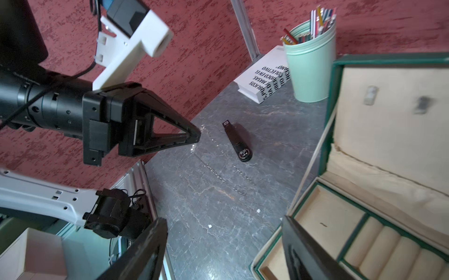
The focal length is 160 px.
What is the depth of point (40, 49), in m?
0.14
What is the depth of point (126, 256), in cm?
6.5
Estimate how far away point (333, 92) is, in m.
0.20
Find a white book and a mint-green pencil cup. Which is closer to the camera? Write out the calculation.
White book: pixel (262, 79), depth: about 53.3 cm
Mint-green pencil cup: pixel (311, 56), depth: about 34.7 cm
Depths: 34.7 < 53.3
Answer: mint-green pencil cup
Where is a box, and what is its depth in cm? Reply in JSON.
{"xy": [371, 209], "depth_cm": 20.2}
